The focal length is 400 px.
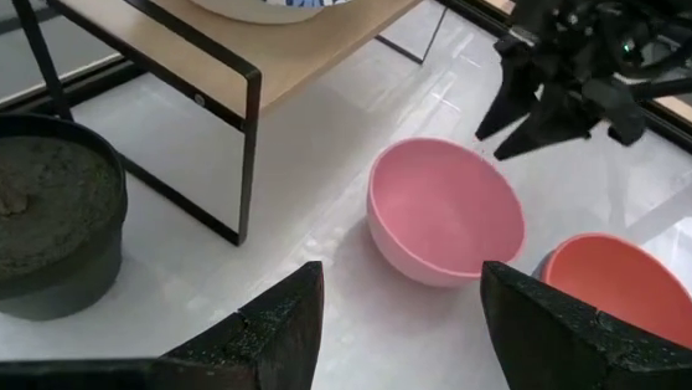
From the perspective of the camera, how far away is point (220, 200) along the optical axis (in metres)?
0.371

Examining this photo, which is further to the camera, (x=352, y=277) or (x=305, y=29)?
(x=352, y=277)

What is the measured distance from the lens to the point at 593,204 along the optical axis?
20.22 inches

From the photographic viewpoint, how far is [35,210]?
237mm

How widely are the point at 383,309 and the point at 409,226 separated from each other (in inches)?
3.50

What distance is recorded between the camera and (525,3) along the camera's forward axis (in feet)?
1.146

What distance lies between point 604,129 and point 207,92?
64.3 cm

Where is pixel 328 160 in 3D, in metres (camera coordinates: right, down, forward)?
(-0.019, -0.036, 0.437)

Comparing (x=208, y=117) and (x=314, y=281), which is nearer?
(x=314, y=281)

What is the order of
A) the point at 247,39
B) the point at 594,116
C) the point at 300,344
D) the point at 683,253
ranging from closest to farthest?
the point at 300,344 → the point at 247,39 → the point at 594,116 → the point at 683,253

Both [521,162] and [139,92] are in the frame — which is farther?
[521,162]

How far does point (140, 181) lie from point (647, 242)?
59.1 centimetres

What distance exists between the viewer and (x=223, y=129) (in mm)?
422

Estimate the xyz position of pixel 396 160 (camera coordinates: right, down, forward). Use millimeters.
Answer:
(47, -31, 373)

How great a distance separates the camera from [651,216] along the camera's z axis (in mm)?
529

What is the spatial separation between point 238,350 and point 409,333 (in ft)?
0.999

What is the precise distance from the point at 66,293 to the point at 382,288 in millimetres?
233

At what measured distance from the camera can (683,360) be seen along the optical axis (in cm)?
5.3

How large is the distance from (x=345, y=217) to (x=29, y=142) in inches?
9.71

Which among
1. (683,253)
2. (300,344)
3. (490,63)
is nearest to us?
(300,344)

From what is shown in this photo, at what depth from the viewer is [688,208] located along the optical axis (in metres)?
0.563

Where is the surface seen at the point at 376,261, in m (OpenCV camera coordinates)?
(0.029, 0.063, 0.376)

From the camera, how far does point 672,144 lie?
0.662 meters
